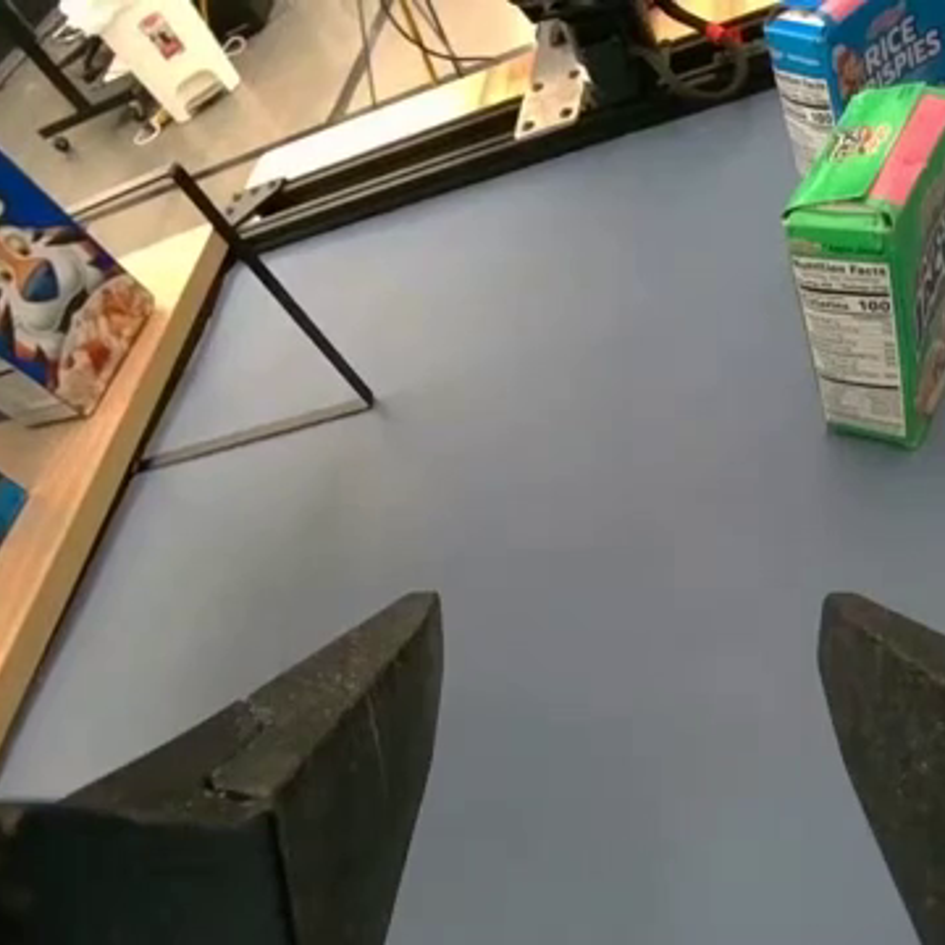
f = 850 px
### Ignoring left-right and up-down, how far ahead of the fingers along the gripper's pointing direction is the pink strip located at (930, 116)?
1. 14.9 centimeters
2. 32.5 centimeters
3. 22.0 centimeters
3. 22.0 centimeters

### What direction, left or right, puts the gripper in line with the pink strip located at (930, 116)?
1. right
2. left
1. right

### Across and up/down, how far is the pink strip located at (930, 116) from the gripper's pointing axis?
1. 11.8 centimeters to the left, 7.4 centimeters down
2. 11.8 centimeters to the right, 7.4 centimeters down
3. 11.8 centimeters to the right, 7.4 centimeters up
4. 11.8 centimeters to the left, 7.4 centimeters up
3. 11.8 centimeters to the right, 7.4 centimeters up

